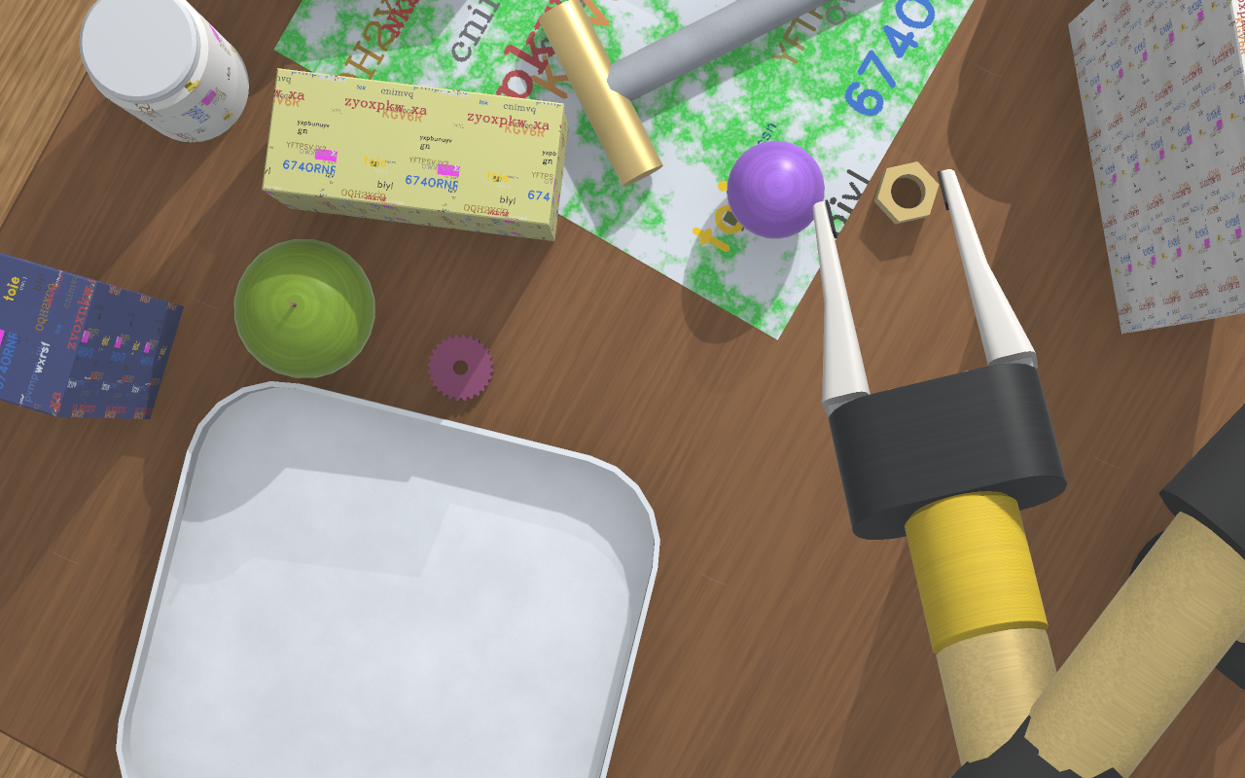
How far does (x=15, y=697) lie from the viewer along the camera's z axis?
4.014ft

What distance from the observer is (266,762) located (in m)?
1.220

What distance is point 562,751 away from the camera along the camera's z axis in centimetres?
122.0

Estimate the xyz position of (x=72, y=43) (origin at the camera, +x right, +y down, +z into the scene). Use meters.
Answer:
(-0.576, -0.362, 2.161)

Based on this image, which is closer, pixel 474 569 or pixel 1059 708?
pixel 1059 708

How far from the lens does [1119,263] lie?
47.44 inches

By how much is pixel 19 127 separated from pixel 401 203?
1161mm

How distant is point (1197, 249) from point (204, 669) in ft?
2.013

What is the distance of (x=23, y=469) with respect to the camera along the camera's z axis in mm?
1226

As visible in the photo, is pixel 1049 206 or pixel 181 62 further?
pixel 1049 206

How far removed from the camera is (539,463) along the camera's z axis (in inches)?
48.16

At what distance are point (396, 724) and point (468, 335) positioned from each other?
9.21 inches

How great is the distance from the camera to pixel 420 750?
4.002 ft

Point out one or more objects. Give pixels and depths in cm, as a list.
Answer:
- box (80,343): 102.7 cm
- ball (774,189): 117.2 cm

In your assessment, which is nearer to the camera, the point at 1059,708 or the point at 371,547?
the point at 1059,708

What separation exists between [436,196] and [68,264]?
25.0cm

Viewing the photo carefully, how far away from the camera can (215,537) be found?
1222 millimetres

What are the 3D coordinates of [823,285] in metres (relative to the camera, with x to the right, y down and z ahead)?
(0.093, -0.048, 0.959)
